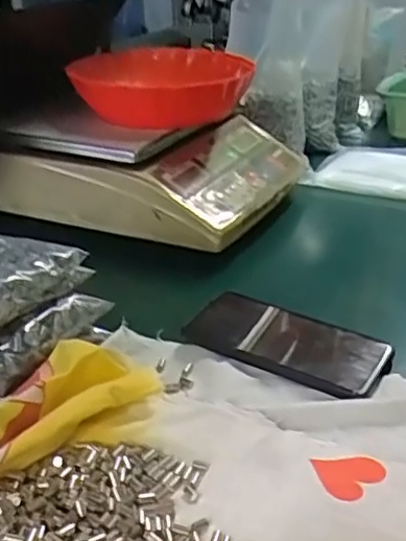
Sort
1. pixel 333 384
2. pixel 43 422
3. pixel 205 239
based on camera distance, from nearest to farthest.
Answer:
pixel 43 422, pixel 333 384, pixel 205 239

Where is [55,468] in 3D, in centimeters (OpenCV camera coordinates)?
(-9.4, 12.6, 39.9)

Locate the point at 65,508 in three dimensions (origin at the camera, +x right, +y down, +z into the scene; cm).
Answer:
(-8.2, 14.0, 36.6)

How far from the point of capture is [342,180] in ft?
2.84

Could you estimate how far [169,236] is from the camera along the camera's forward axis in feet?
2.23

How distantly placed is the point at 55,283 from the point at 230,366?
0.15m

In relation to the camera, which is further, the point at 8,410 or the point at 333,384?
the point at 333,384

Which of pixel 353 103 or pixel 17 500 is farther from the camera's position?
pixel 353 103

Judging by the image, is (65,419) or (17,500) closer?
(17,500)

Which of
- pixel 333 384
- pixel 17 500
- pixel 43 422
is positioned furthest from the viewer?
pixel 333 384

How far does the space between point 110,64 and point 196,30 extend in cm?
87.5

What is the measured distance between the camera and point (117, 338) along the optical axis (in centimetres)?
52.4

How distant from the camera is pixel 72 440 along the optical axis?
1.414ft

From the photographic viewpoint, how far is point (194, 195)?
2.234 feet

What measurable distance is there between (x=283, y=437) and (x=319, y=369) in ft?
0.27

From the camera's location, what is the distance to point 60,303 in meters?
0.49

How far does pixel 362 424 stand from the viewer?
0.43m

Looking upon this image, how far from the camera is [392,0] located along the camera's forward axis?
1105 millimetres

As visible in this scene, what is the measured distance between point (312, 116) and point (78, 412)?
68.9cm

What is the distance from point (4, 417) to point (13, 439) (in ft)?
0.07

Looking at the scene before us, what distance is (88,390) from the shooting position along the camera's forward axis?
42.5 cm

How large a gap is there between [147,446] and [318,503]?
0.12 meters

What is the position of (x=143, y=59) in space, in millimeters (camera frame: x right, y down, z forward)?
(-70, -251, 826)
